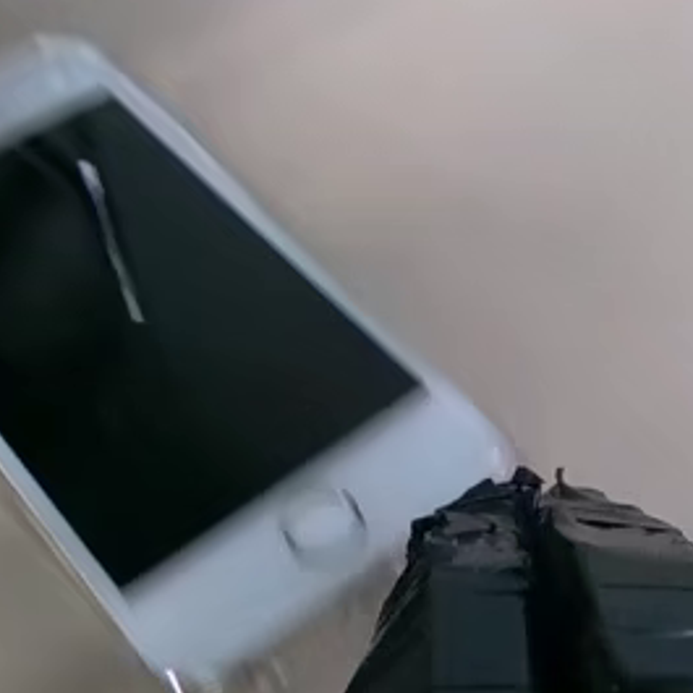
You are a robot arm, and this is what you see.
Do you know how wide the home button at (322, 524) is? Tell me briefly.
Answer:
Looks like 0.4 in.
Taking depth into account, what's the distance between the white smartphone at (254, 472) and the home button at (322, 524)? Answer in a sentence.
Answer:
That's roughly 0.5 in.
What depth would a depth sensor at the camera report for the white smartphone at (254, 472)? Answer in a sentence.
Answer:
It's about 5.2 in away.
